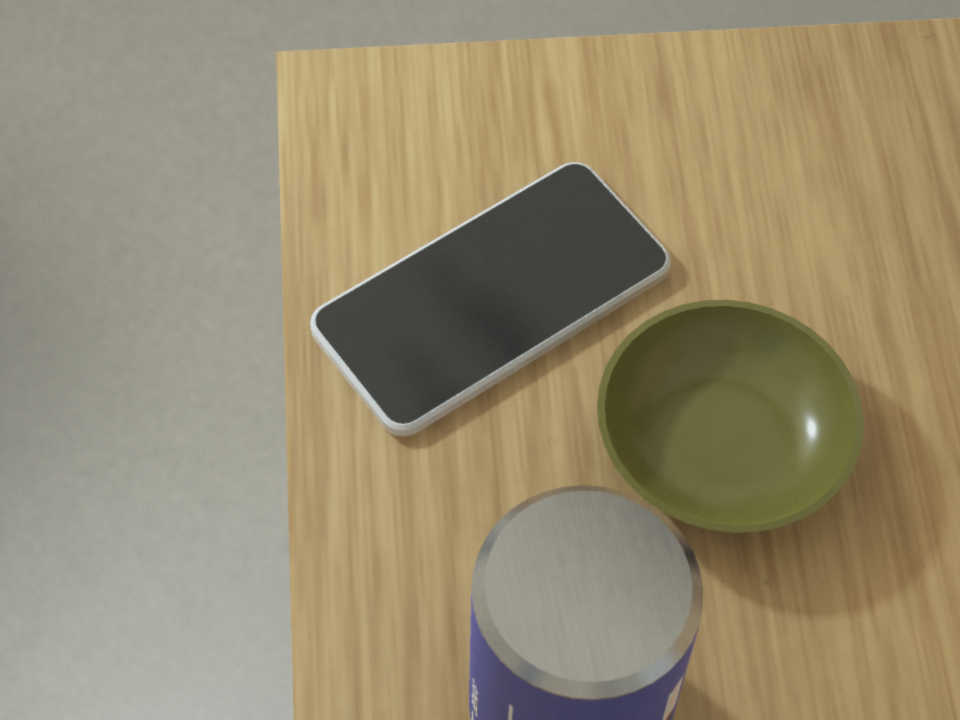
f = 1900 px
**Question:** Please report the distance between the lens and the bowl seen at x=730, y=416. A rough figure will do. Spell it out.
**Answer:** Seventy-six centimetres.

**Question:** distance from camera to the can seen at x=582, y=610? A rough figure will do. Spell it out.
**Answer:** Sixty centimetres.

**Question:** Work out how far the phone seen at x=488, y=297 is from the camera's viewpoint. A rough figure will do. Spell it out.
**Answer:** Seventy-eight centimetres.

